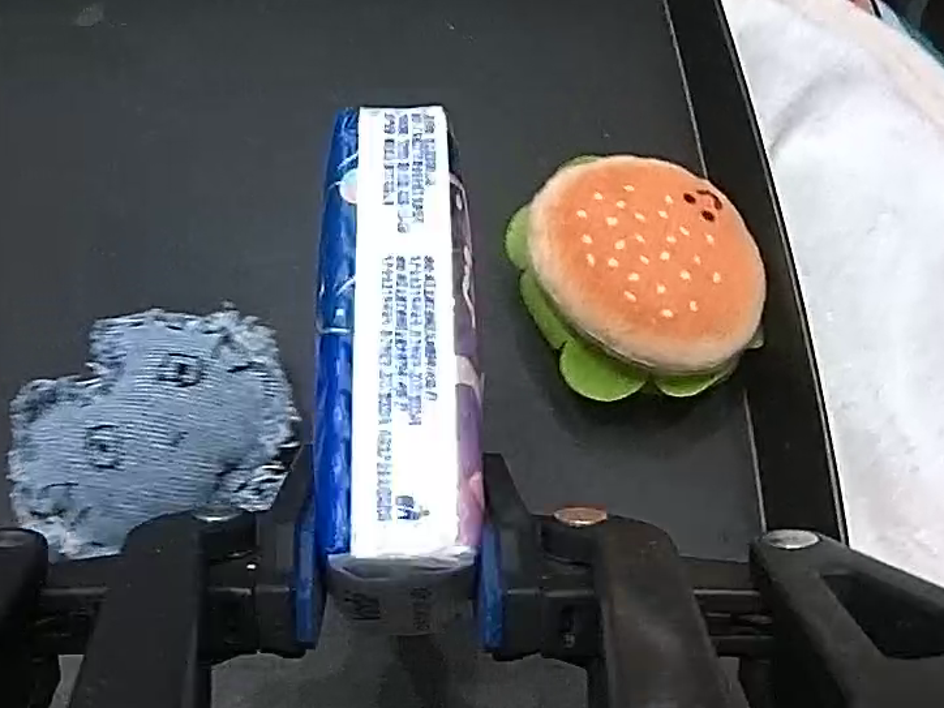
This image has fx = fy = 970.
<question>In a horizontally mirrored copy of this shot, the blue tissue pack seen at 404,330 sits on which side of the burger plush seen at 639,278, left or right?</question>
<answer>Right.</answer>
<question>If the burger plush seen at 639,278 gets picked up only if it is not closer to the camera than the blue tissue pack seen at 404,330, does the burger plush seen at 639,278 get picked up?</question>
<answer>Yes.</answer>
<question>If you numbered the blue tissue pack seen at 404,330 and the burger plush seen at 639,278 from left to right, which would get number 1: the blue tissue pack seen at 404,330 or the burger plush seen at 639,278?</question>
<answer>The blue tissue pack.</answer>
